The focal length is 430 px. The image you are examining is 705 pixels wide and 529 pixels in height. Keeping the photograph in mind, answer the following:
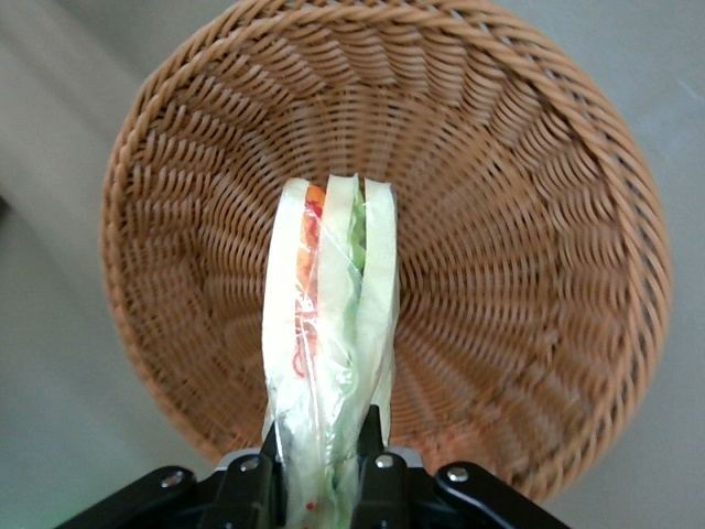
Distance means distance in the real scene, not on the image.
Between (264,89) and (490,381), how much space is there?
21.1 centimetres

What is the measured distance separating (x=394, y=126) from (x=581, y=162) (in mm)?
95

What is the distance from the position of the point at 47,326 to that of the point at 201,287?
0.546 feet

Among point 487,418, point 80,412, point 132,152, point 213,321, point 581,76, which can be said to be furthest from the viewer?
point 80,412

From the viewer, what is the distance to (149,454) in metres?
0.37

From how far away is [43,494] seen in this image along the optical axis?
1.371 feet

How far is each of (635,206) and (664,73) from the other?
0.273ft

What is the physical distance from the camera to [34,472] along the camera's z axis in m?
0.41

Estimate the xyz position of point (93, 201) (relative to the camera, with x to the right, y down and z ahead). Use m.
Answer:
(-0.189, -0.050, 0.305)

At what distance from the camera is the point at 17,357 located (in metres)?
0.37

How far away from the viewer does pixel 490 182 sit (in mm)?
227

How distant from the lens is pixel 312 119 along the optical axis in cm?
23.9

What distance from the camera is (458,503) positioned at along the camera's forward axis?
99mm

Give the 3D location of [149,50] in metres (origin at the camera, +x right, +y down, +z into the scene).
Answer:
(-0.128, -0.137, 0.263)

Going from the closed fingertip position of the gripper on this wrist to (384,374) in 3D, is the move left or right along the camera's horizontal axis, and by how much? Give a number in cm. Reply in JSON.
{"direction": "right", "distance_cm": 2.3}

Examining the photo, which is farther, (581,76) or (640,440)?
(640,440)

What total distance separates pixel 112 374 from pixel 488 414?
29.5 cm

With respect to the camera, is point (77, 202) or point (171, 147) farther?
point (77, 202)

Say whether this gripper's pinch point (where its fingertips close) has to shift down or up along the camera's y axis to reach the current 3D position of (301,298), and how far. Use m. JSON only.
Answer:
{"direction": "up", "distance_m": 0.043}

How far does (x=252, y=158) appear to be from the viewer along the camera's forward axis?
0.26m

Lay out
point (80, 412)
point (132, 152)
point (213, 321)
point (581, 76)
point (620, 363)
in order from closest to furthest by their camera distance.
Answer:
point (581, 76) → point (620, 363) → point (132, 152) → point (213, 321) → point (80, 412)

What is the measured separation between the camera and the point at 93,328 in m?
0.34

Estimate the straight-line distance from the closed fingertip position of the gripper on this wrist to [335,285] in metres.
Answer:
0.05

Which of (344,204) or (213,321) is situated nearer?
(344,204)

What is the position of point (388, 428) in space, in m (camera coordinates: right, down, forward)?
(0.012, 0.057, 0.155)

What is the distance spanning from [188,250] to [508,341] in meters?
0.21

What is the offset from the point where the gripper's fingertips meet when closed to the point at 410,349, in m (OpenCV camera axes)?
(0.046, -0.003, 0.103)
